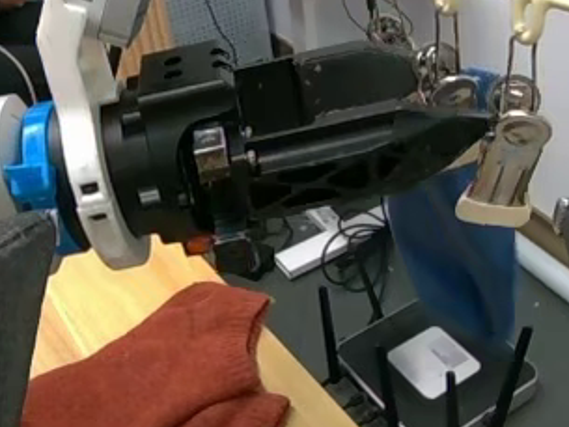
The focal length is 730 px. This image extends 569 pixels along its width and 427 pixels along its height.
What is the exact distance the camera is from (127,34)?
212 mm

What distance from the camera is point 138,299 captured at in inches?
19.35

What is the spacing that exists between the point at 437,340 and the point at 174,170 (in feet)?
3.239

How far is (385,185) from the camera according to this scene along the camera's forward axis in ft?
0.719

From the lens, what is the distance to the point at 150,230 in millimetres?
229

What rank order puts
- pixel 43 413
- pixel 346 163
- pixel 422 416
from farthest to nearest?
pixel 422 416 → pixel 43 413 → pixel 346 163

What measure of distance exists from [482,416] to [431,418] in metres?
0.070

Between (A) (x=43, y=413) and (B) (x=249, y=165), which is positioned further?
(A) (x=43, y=413)

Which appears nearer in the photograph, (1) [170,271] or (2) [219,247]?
(2) [219,247]

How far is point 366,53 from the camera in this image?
0.236m

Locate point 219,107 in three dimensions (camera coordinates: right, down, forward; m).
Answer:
(-0.019, -0.032, 0.216)

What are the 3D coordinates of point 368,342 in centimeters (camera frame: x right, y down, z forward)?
(12.7, 19.5, 114.8)

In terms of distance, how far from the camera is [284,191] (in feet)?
0.724

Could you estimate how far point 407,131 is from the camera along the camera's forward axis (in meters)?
0.209

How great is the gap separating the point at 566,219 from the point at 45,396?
1.212 ft

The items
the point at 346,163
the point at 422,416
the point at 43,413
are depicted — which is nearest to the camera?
the point at 346,163

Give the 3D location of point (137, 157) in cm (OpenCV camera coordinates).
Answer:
(-4.4, -1.7, 21.6)

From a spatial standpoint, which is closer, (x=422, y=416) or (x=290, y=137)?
(x=290, y=137)

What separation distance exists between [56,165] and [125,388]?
0.232 metres

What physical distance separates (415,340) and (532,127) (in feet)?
3.189

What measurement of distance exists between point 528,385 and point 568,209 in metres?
1.076

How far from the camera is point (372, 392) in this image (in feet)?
3.550

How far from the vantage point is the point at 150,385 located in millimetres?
425
